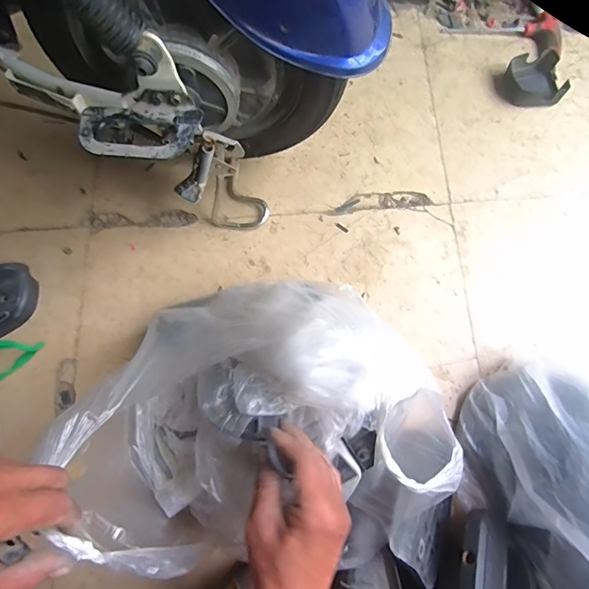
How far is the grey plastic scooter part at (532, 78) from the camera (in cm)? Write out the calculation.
Edges: (502, 82), (570, 82)
Real size ≈ 11.7 cm
Size in the image = 570 - 502 = 68 px
Focal length ≈ 410 px
Distance from the camera = focal length * real size / size in the image = 410 * 11.7 / 68 = 70.5 cm
